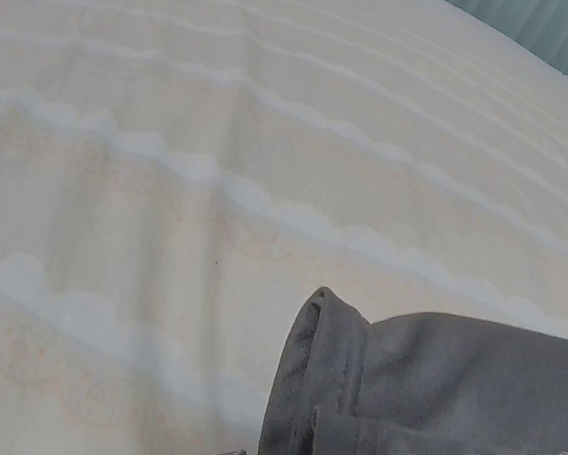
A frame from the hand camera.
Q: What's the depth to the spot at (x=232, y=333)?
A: 102 millimetres
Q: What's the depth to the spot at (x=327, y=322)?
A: 97 millimetres
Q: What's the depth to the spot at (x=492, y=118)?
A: 279 millimetres
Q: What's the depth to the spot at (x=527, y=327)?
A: 120 millimetres
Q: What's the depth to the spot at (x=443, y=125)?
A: 235 millimetres
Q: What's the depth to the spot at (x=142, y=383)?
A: 89 millimetres
